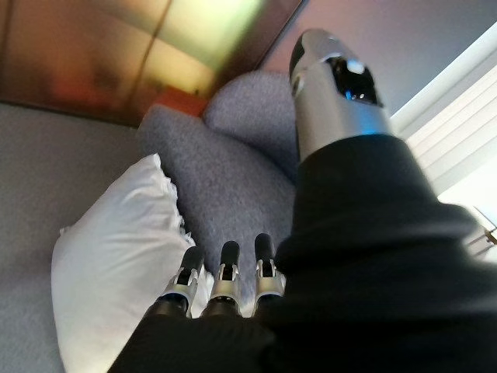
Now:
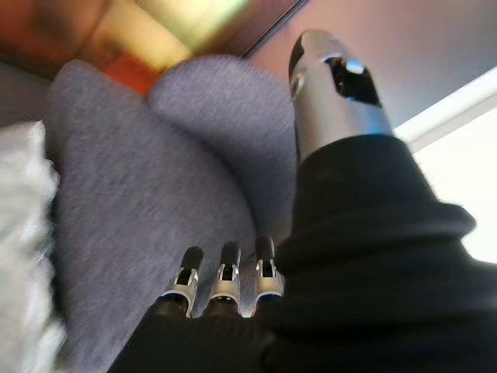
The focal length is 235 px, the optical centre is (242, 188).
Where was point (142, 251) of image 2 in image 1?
[243, 228]
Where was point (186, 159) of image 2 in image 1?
[244, 160]
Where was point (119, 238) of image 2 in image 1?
[228, 220]
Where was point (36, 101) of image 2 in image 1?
[110, 142]
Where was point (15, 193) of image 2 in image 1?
[163, 202]
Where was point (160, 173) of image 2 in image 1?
[233, 174]
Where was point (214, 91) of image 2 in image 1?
[253, 100]
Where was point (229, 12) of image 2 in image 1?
[243, 28]
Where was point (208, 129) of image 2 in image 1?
[251, 132]
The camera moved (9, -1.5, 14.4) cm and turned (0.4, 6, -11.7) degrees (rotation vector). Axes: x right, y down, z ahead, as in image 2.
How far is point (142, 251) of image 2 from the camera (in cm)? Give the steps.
Match in image 1: (243, 228)
Lens distortion: small
Corrected for the turn = (243, 228) rotated by (-0.4, -6, 11.7) degrees = (210, 227)
Parallax in x = 210 - 142 = 68 px
Pixels from centre = 210 - 242 = -32 px
Depth = (focal length * move right - pixels from centre * move ahead) / parallax = (235 * 9 - (-32) * 14.4) / 68 = (2115 - (-460.8)) / 68 = 2575.8 / 68 = 37.9 cm
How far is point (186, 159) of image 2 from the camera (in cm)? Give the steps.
Match in image 1: (244, 160)
Lens distortion: small
Corrected for the turn = (244, 160) rotated by (-0.4, -6, 11.7) degrees = (225, 160)
Parallax in x = 225 - 186 = 39 px
Pixels from centre = 225 - 242 = -17 px
Depth = (focal length * move right - pixels from centre * move ahead) / parallax = (235 * 9 - (-17) * 14.4) / 39 = (2115 - (-244.8)) / 39 = 2359.8 / 39 = 60.5 cm
